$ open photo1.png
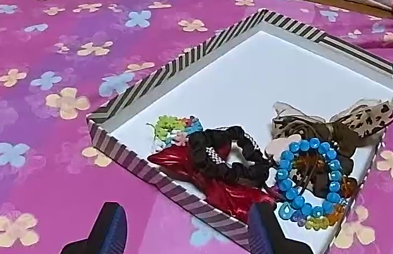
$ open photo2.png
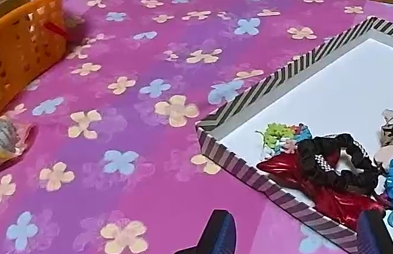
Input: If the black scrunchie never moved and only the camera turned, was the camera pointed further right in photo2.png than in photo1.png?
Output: No.
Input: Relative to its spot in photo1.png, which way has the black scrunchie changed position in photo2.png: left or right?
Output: Right.
